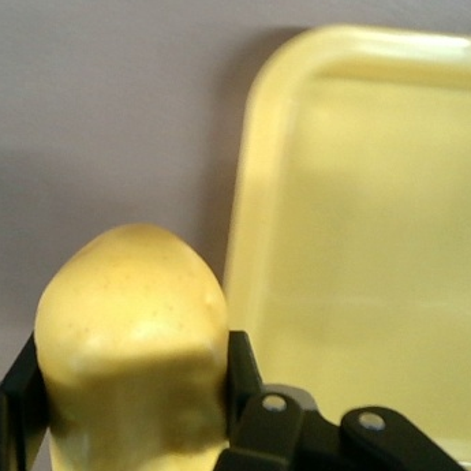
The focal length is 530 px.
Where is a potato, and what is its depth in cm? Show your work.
Location: (127, 354)
Endpoints: (38, 363), (225, 363)
Size in the image = 225 − 38 = 187 px
Physical size ≈ 4.6 cm
Depth = focal length × physical size ÷ size in the image = 530 × 4.6 ÷ 187 = 13.0 cm
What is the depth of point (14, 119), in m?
0.24
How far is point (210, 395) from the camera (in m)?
0.13
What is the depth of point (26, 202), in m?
0.25
